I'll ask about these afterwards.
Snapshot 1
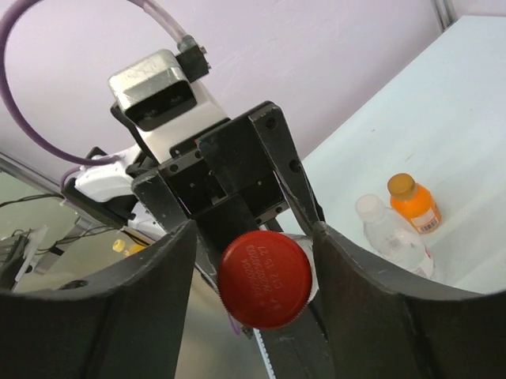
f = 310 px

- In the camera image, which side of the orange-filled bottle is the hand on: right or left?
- Left
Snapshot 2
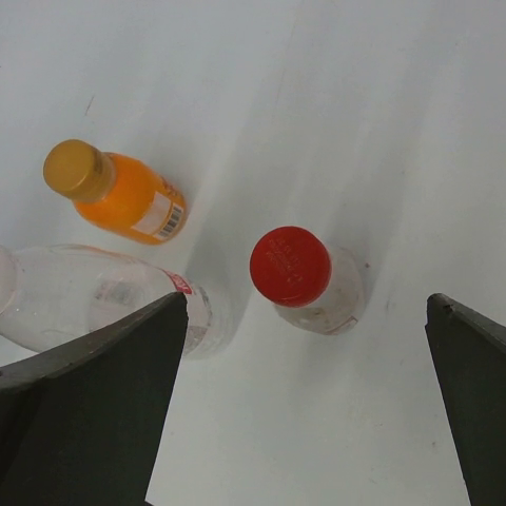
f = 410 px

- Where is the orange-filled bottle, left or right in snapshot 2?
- Left
